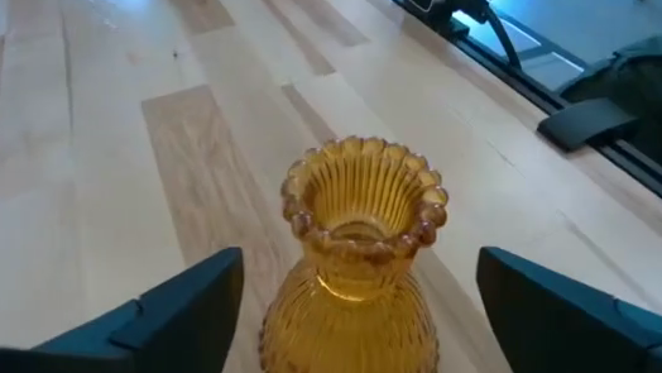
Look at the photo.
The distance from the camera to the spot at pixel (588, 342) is 68 millimeters.
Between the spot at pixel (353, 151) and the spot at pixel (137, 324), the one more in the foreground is the spot at pixel (137, 324).
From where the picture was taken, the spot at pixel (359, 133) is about 260 millimeters away.
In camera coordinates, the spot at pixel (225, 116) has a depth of 271 millimeters.
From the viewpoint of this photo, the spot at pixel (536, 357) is 82 millimeters away.
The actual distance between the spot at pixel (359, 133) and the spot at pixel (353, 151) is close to 153 millimeters.
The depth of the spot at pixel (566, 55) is 1776 millimeters.
